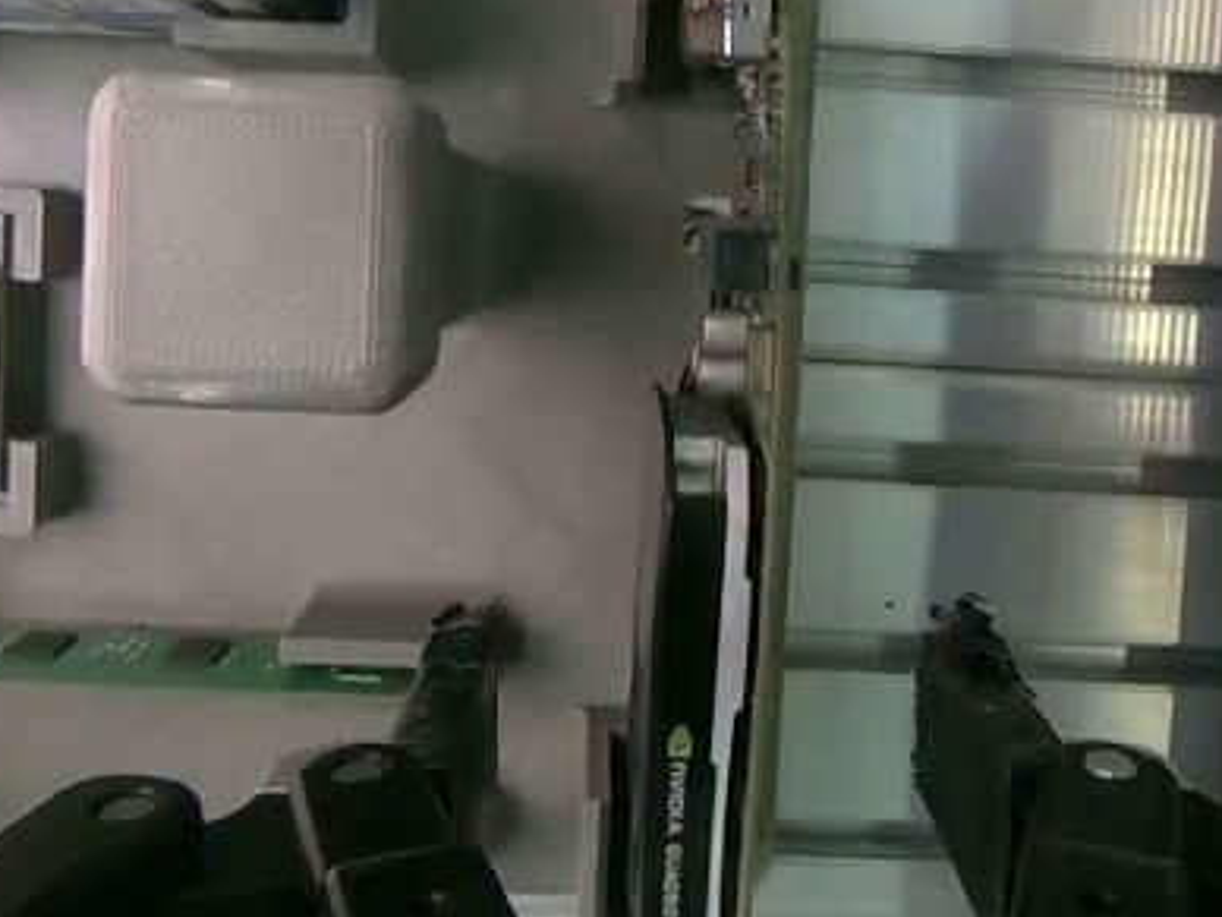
[request] Going by the picture, should the blank grey block near (259, 241) be shifted left or right to make it less off-centre?
[reply] right
[request] Which direction, left or right, would the gpu need to go to end up on the other side of the blank grey block near (259, 241) as seen by the camera?
[reply] left
